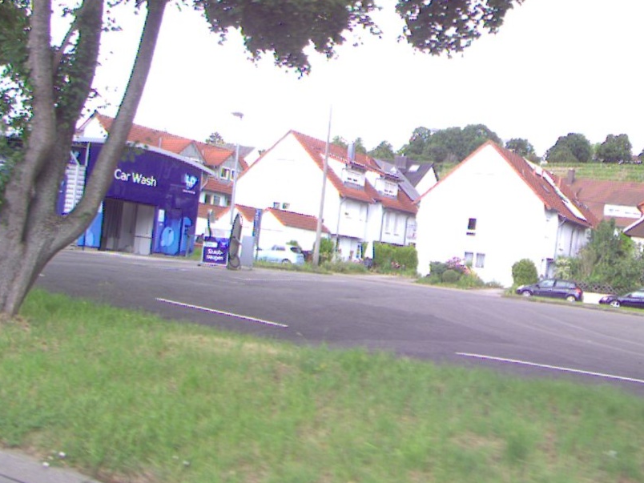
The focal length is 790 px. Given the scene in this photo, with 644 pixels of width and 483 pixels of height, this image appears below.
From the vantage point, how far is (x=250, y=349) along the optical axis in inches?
320

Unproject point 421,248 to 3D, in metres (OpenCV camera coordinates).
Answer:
(7.36, 0.48, 57.93)

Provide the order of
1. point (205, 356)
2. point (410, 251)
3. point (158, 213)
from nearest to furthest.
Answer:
point (205, 356) → point (158, 213) → point (410, 251)

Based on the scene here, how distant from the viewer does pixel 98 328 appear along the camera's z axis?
28.9 ft

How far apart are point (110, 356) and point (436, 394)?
297 centimetres

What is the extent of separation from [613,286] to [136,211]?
27430 millimetres

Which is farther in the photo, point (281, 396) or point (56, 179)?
point (56, 179)

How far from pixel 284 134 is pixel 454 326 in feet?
168

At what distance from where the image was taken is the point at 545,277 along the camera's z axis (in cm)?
5431

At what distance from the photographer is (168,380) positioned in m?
6.85

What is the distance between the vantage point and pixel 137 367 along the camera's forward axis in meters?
7.09

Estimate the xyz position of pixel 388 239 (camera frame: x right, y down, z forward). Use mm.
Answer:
(5782, -182, 68502)

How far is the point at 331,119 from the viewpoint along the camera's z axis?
36280 mm

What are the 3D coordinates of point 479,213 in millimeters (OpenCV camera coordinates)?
(11216, -1962, 55546)

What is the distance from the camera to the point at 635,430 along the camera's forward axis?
5.64m

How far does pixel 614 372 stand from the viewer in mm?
9907

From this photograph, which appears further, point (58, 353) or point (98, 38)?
point (98, 38)

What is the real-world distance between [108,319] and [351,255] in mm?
54955

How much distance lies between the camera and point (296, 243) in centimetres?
5734

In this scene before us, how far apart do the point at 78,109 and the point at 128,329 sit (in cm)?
235

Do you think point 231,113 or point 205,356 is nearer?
point 205,356

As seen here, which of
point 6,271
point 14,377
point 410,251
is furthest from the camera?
point 410,251

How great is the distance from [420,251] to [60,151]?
163ft
